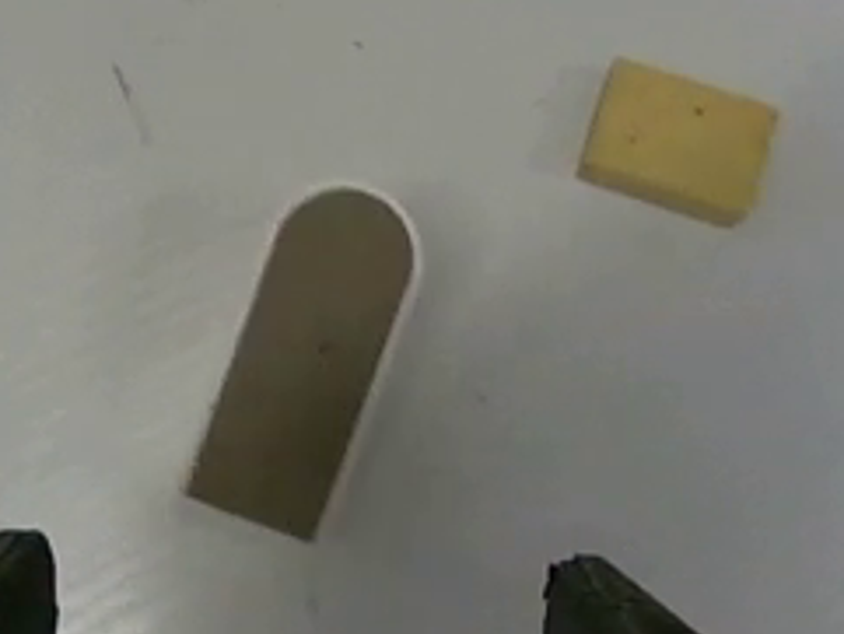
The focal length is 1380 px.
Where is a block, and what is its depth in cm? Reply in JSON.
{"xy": [677, 145], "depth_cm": 25.5}
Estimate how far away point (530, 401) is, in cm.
26.3
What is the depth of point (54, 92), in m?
0.265
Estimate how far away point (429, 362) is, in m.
0.263
